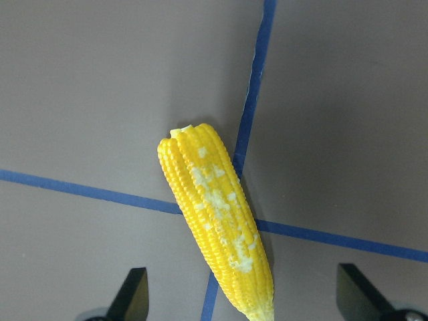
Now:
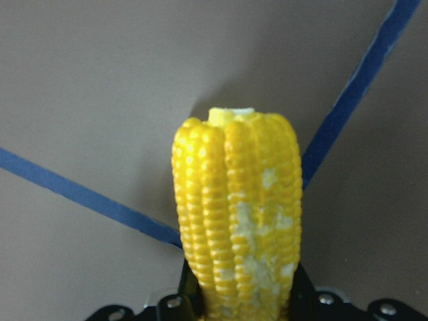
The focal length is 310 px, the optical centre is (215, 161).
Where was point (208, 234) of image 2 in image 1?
[185, 189]
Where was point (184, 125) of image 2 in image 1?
[160, 143]
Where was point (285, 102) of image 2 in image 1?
[217, 116]
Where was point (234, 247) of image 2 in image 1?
[198, 191]
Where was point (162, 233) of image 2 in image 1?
[173, 209]
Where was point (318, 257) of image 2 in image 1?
[267, 198]
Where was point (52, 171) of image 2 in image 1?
[105, 190]
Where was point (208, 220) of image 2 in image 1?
[182, 182]
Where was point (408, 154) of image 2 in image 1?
[294, 124]
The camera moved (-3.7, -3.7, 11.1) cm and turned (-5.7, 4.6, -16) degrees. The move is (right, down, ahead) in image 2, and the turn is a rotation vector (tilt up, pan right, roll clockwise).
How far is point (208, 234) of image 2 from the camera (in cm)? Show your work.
In image 1: (185, 189)
Lens distortion: small
Without the rotation = (185, 189) rotated by (5.7, -4.6, 16) degrees = (158, 146)
Disparity in y = 146 - 234 = -88 px
Pixels from centre = 146 - 161 = -15 px
Depth = (focal length * move down - pixels from centre * move ahead) / disparity = (310 * (-3.7) - (-15) * 11.1) / (-88) = (-1147 - (-166.5)) / (-88) = -980.5 / (-88) = 11.1 cm
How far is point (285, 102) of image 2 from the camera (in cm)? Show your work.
In image 1: (217, 116)
Lens distortion: small
Without the rotation = (217, 116) rotated by (5.7, -4.6, 16) degrees = (209, 83)
Disparity in x = 209 - 285 = -76 px
Pixels from centre = 209 - 215 = -6 px
Depth = (focal length * move right - pixels from centre * move ahead) / disparity = (310 * (-3.7) - (-6) * 11.1) / (-76) = (-1147 - (-66.6)) / (-76) = -1080.4 / (-76) = 14.2 cm
